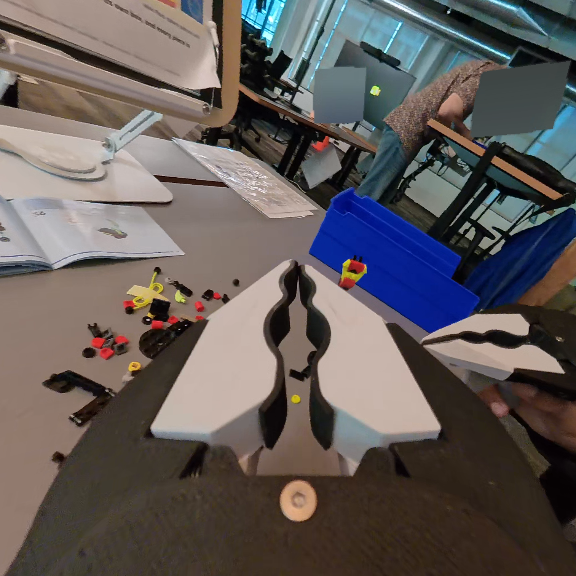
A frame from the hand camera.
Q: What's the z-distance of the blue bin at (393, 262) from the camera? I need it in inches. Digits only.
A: 19.3
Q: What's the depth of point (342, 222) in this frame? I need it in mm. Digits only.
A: 493
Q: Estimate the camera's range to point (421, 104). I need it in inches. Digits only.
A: 74.2
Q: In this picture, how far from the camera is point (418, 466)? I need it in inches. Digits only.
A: 2.3
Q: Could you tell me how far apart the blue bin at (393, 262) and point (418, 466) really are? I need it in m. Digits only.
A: 0.463
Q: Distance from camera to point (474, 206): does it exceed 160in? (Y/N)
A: N.
